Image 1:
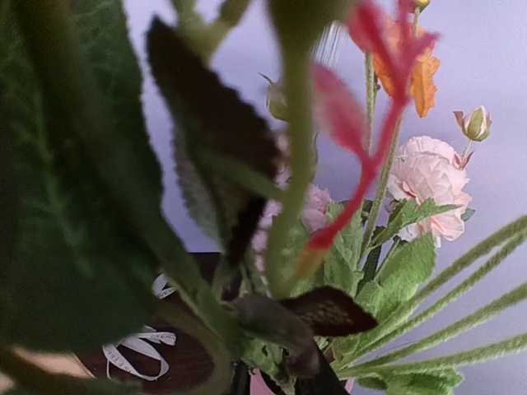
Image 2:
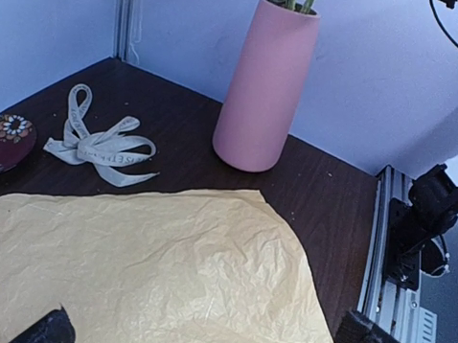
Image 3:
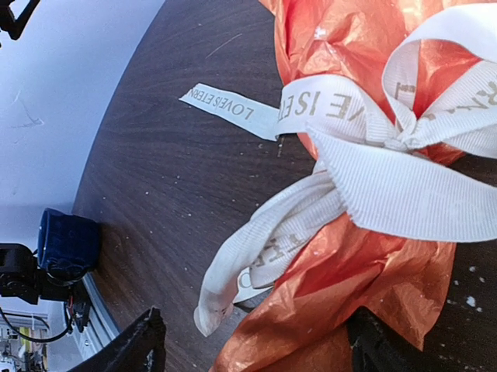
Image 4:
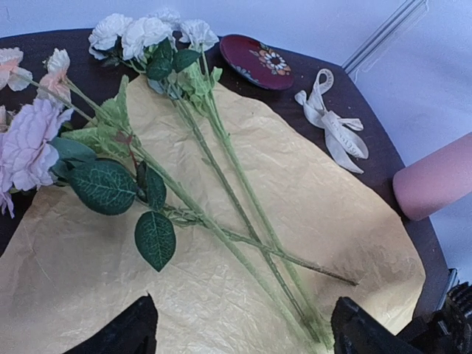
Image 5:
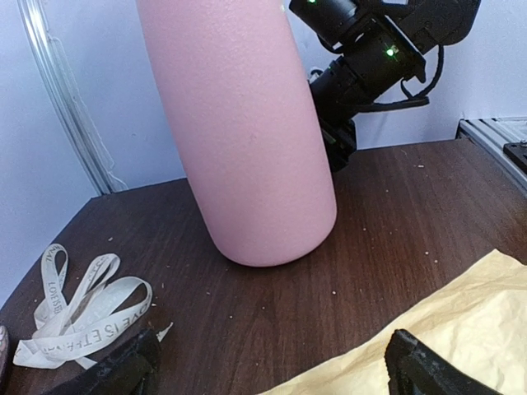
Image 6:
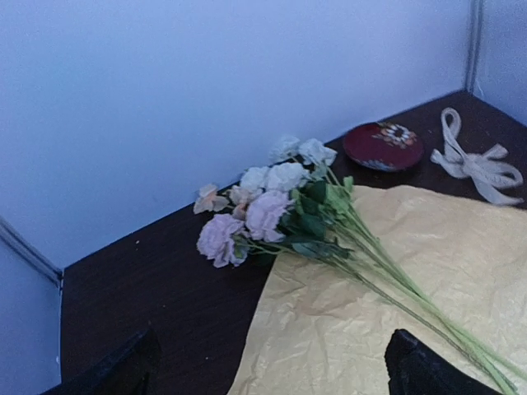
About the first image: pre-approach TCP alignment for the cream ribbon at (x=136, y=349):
227 mm left / 313 mm down
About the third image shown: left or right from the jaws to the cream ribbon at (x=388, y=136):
right
